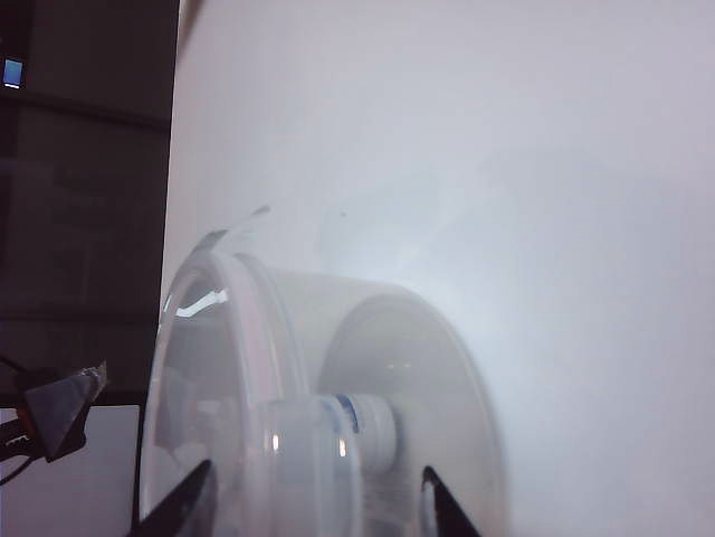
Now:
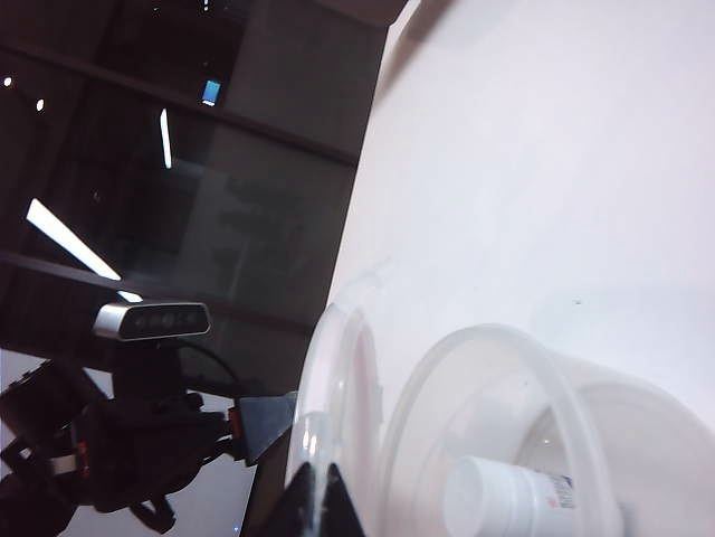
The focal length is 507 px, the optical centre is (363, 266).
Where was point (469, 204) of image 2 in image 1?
[260, 145]
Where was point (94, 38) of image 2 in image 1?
out of view
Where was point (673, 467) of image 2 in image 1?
[420, 351]
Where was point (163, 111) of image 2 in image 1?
out of view
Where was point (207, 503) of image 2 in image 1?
[87, 521]
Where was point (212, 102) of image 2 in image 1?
[16, 85]
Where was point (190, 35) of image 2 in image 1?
out of view
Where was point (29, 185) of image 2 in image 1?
out of view
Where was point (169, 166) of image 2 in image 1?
out of view
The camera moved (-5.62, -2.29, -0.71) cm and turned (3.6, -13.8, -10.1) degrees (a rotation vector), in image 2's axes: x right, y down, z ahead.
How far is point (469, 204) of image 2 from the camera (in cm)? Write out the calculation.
Same point in image 1: (260, 145)
Lens distortion: small
Without the rotation = (260, 145) rotated by (-3.6, 13.8, 10.1) degrees = (403, 175)
Shift in x = 403 − 469 = -66 px
Pixels from centre = 403 − 363 = 40 px
Depth = (focal length × move right − pixels from centre × move ahead) / shift = (507 × (-5.62) − 40 × (-0.71)) / (-66) = (-2849.34 − (-28.4)) / (-66) = -2820.94 / (-66) = 42.7 cm
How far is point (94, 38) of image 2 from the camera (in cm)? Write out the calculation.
Same point in image 1: out of view, so can't triangulate
Depth by eye ≈ 275.5 cm
